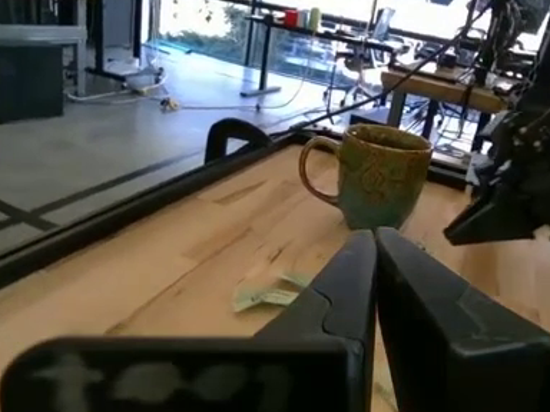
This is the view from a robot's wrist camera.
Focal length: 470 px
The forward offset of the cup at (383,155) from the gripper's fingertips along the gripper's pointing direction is 0.374 meters.
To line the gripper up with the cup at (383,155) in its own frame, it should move 0.038 meters to the right and 0.099 meters down.
